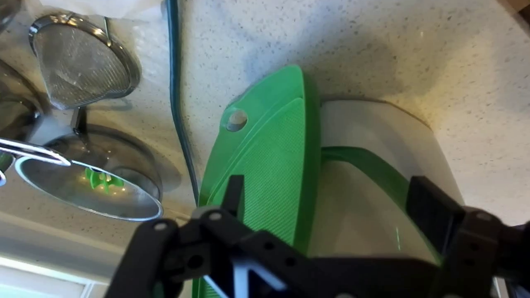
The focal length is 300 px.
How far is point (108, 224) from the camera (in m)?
0.55
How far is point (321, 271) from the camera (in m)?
0.08
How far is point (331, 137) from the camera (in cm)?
23.5
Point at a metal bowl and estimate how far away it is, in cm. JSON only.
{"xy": [104, 150], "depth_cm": 37.9}
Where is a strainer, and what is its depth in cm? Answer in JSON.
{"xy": [89, 67], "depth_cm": 27.4}
